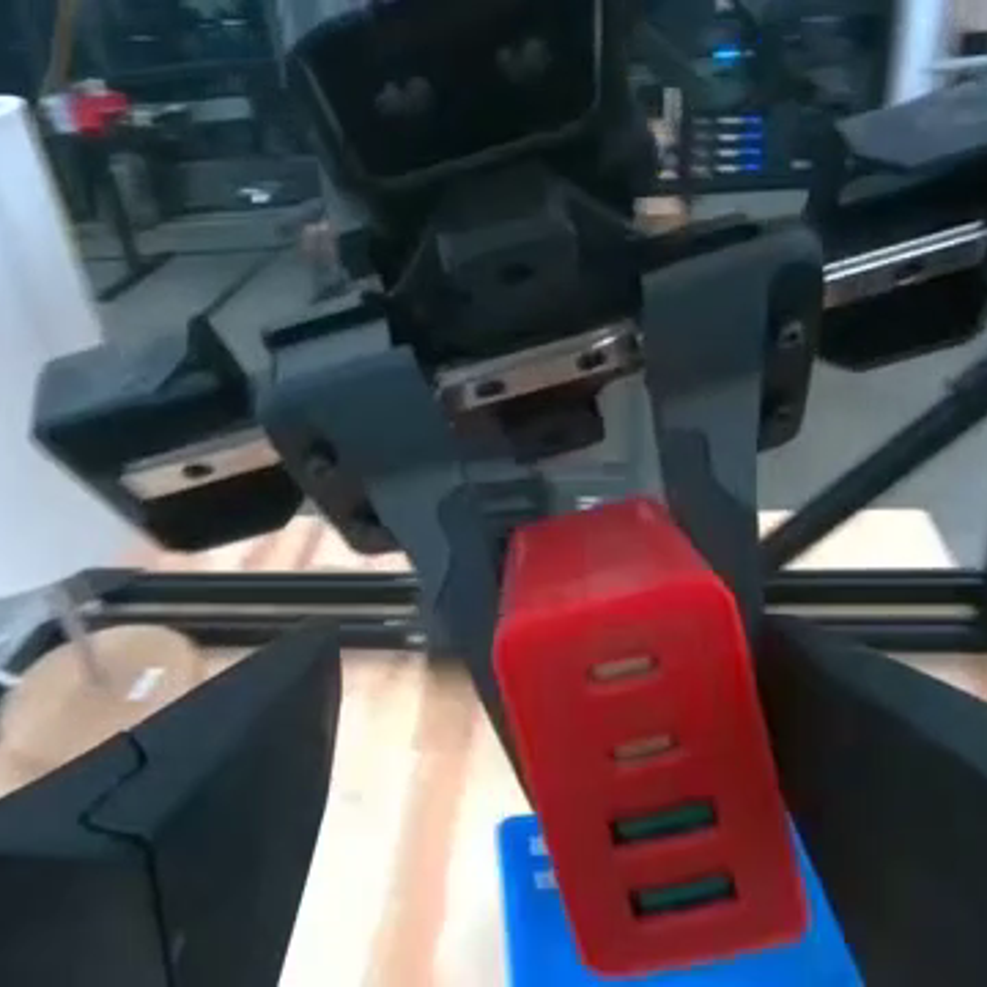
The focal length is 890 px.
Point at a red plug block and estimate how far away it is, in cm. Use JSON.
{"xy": [620, 631], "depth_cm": 10.2}
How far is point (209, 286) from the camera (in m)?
4.478
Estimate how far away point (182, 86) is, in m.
4.418
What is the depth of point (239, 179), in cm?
469.9
